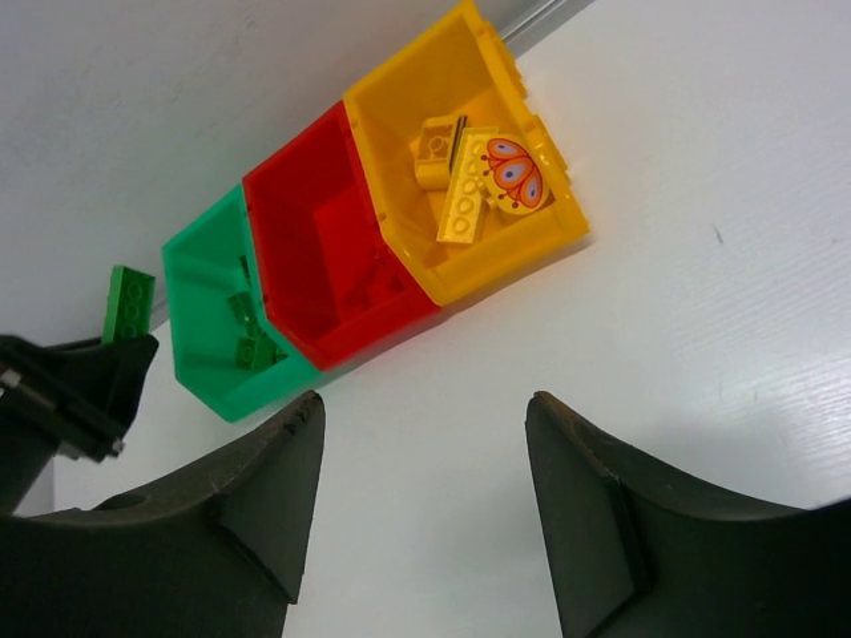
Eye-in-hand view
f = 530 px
Turning the picture 90 degrees anticlockwise into portrait, which half would hold the green lego @ (130, 286), the bottom or top?

Bottom

If the green lego @ (130, 286) switched sides relative to the gripper, would it end up on the camera's right?

Yes

